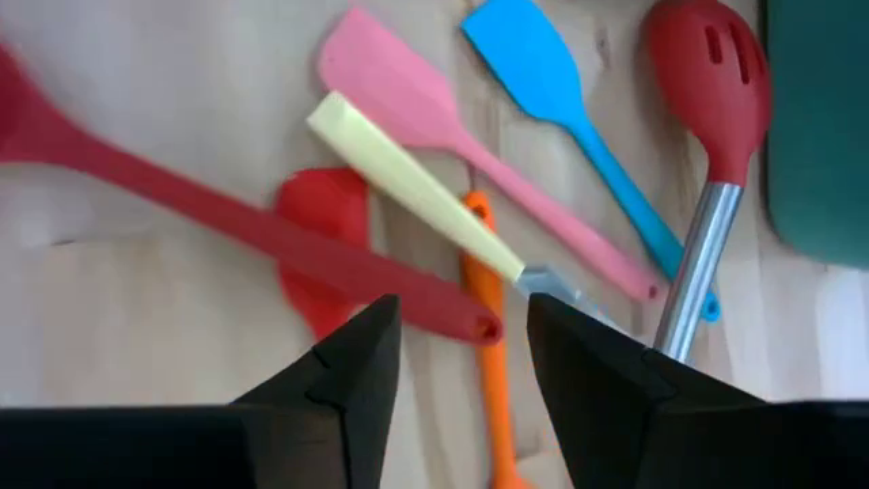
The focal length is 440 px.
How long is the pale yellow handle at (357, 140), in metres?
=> At its longest, the pale yellow handle at (357, 140) measures roughly 0.110 metres.
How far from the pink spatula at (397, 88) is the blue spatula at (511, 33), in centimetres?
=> The estimated distance from the pink spatula at (397, 88) to the blue spatula at (511, 33) is 5.9 centimetres.
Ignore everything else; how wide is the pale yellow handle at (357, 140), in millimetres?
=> The pale yellow handle at (357, 140) has a width of 17 millimetres.
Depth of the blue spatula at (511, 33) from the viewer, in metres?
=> In camera coordinates, the blue spatula at (511, 33) has a depth of 0.199 metres.
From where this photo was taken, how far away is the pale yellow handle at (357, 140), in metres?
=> In this image, the depth of the pale yellow handle at (357, 140) is roughly 0.177 metres.
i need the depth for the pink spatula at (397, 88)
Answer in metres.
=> The pink spatula at (397, 88) has a depth from the camera of 0.192 metres.
